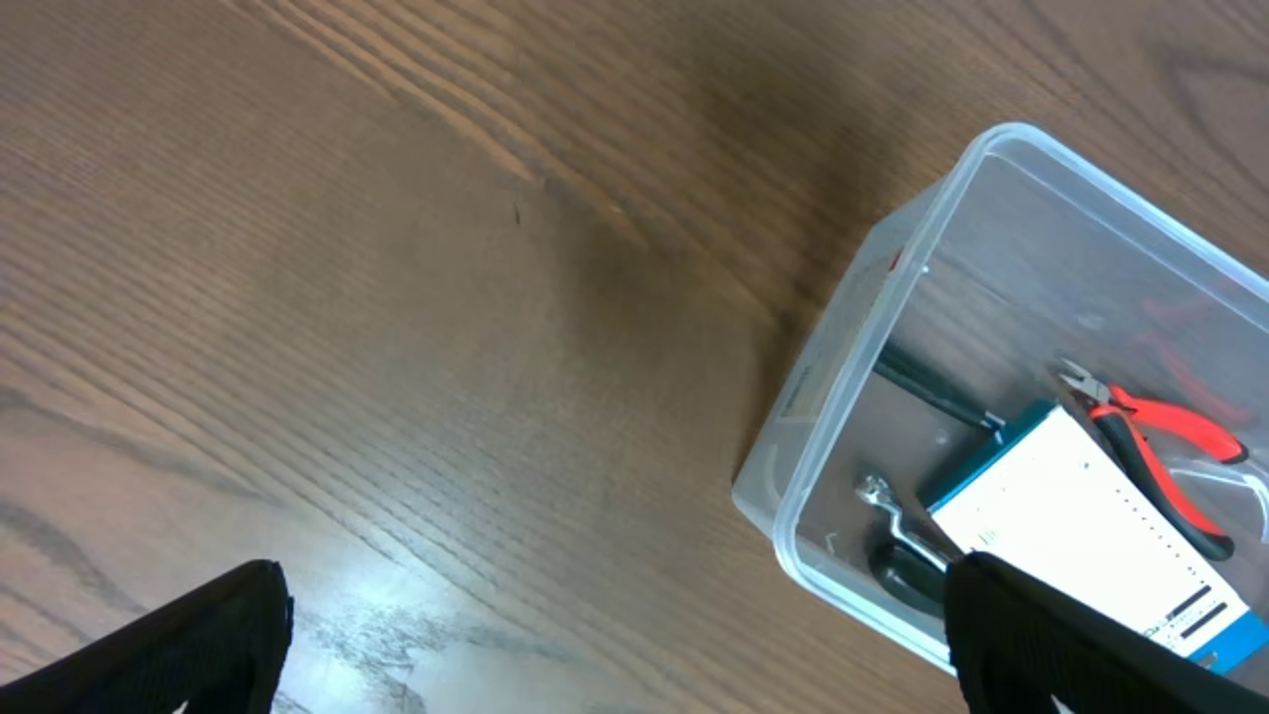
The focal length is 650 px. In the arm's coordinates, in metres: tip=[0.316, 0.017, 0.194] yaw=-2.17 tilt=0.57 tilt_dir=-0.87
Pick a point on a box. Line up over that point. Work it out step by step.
Box: at (1028, 268)
Spot straight below the gripper: (562, 469)
Offset right in the image ≈ 0.244 m
Offset up in the image ≈ 0.105 m
Image right, in the arm's axes = (cos(yaw), sin(yaw)) = (cos(-2.17), sin(-2.17)) = (-0.564, -0.826)
Image up, in the arm's axes = (-sin(yaw), cos(yaw)) = (0.826, -0.564)
Move = offset right × image right + offset up × image up = 0.244 × (-0.564, -0.826) + 0.105 × (0.826, -0.564) = (-0.051, -0.261) m
Goal = tip + move = (0.316, 0.017) + (-0.051, -0.261) = (0.265, -0.244) m
Length of the move = √((-0.051)² + (-0.261)²) = 0.266 m
Lined up to begin with (within 0.02 m)? 0.266 ≥ 0.02, so no
